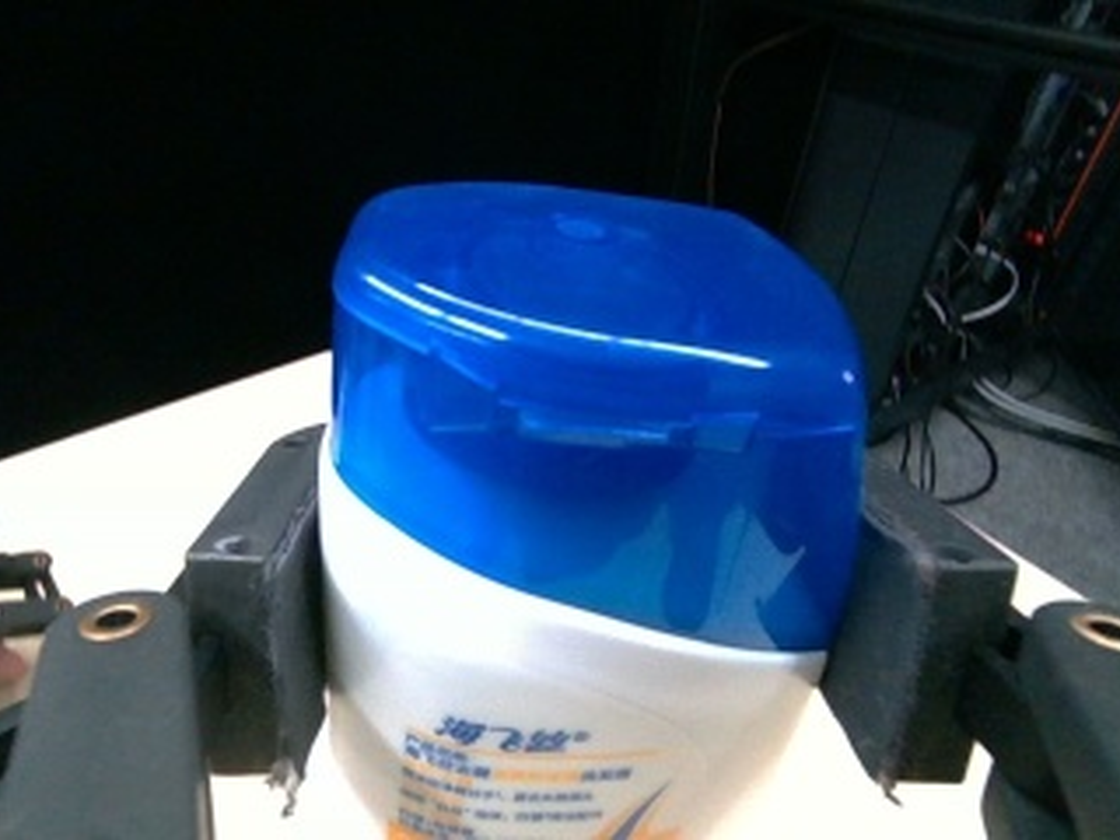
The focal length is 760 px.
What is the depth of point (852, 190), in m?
1.19
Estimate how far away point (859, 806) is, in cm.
29.6
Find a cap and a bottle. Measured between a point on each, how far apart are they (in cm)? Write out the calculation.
Cap: at (586, 404), depth ≈ 6.0 cm
Bottle: at (533, 736), depth ≈ 7.1 cm
Difference in the image plane ≈ 3.1 cm
Depth difference = 7.1 − 6.0 = 1.1 cm
Straight-line distance = √(difference in the image plane² + depth difference²) = √(3.1² + 1.1²) = 3.3 cm
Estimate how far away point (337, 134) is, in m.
0.92
